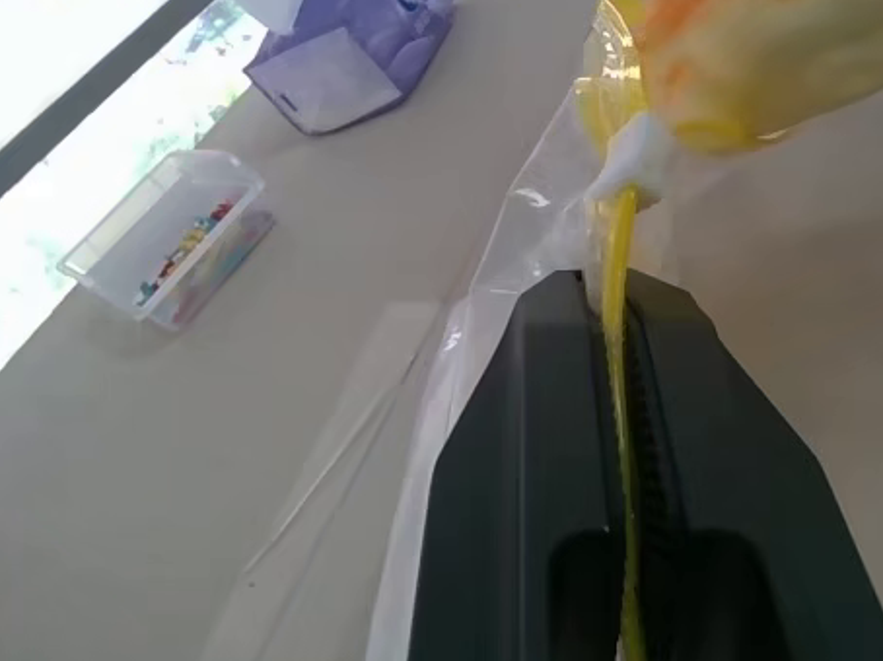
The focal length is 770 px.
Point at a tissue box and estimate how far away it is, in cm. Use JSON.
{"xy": [372, 24], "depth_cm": 44.0}
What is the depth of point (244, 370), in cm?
35.1
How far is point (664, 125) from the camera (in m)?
0.110
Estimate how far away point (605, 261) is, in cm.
9.2
